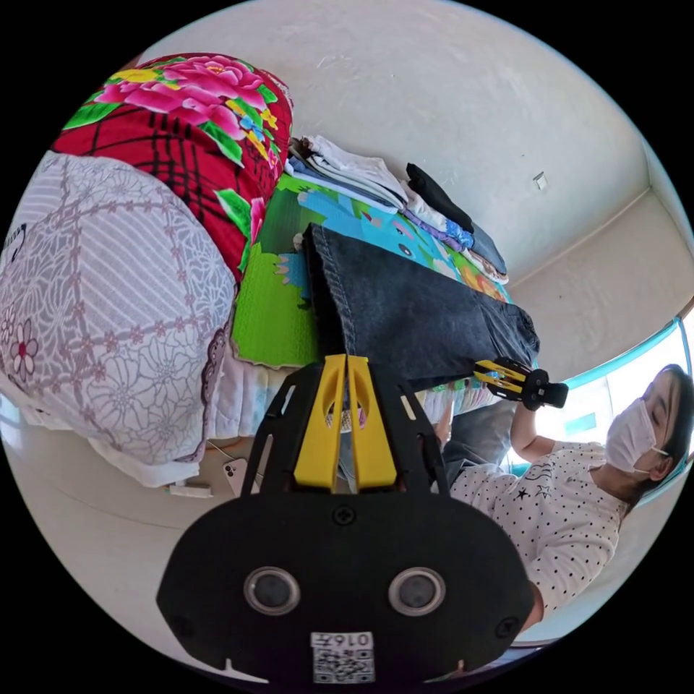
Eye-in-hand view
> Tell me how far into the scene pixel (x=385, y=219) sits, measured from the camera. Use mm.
657 mm
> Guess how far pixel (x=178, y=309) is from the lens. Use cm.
11.8 cm
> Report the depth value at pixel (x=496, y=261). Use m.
1.034 m
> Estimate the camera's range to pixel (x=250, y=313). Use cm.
27.0 cm
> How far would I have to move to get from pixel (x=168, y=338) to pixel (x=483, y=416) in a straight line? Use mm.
1107 mm
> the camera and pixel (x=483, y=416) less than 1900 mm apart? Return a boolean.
true
